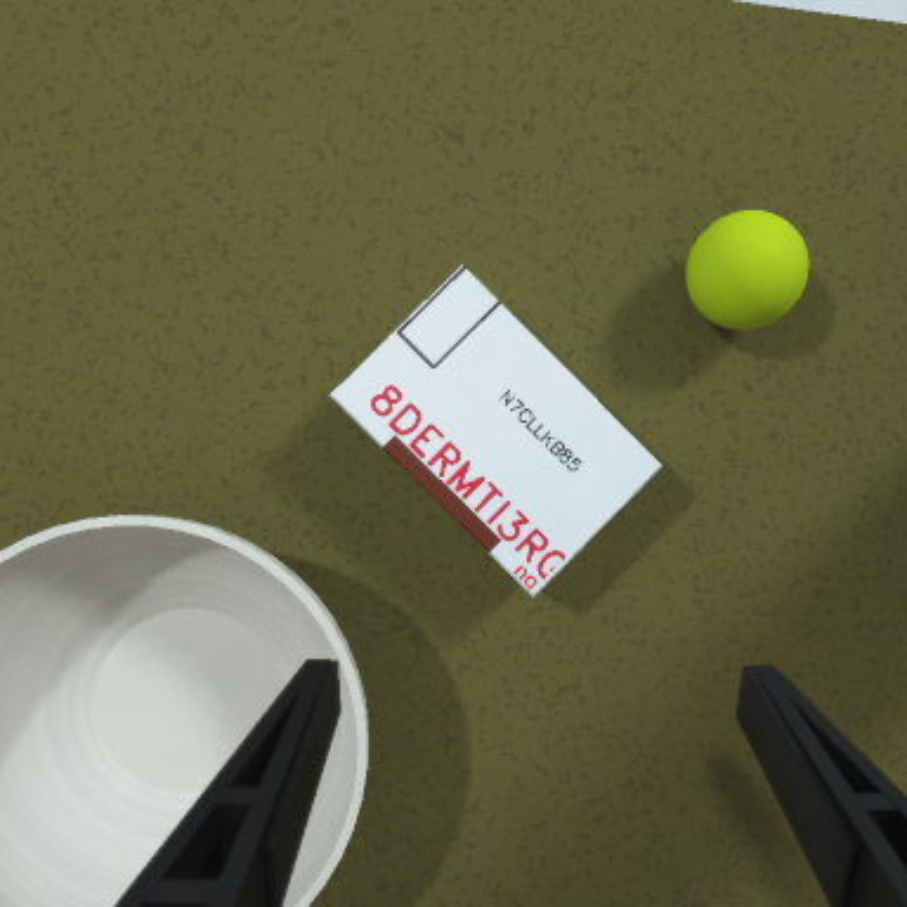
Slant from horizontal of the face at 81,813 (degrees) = 39
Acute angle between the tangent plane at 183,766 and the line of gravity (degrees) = 90
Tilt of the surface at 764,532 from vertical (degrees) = 90
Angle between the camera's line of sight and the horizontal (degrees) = 89
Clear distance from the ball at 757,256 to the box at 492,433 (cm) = 5.4
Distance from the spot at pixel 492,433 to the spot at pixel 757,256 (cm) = 10.8
